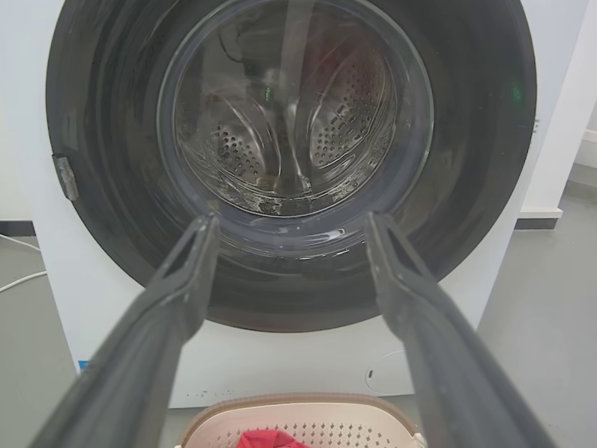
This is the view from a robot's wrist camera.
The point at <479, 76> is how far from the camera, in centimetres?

36.6 cm

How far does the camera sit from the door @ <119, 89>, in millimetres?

359 mm

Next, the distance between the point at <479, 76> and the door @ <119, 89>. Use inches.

14.1 in

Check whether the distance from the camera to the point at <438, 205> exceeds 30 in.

No

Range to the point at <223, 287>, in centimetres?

47.0 cm

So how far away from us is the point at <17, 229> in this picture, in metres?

1.080 m

